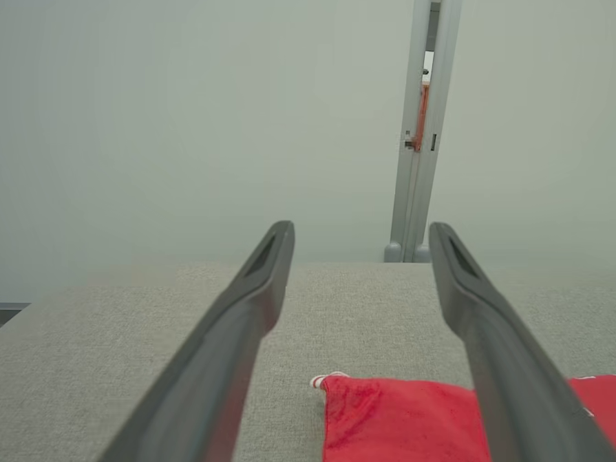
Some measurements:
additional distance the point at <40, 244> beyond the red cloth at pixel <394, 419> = 0.592 metres.
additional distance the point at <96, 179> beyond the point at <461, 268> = 0.661 metres.
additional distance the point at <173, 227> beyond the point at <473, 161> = 0.107 metres.
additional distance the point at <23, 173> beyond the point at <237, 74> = 0.099 metres.
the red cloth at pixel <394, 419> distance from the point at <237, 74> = 0.625 metres.
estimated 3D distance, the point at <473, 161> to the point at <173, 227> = 0.675 metres.
